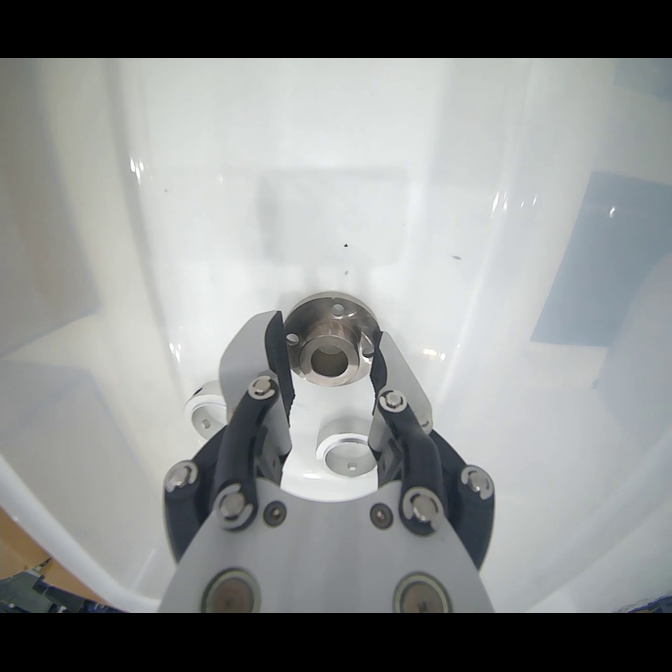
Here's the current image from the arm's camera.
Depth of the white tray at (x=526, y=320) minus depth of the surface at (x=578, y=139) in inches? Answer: 1.5
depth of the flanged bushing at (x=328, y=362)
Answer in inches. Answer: 5.0
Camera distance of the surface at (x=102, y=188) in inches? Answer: 4.6
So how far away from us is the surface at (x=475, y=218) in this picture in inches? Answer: 4.4
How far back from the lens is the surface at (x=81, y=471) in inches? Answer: 6.3
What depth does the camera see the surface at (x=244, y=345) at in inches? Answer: 4.1
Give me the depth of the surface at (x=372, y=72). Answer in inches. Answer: 3.6
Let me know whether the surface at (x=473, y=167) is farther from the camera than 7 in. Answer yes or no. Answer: No
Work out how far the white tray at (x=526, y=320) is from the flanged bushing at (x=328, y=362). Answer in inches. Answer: 4.3
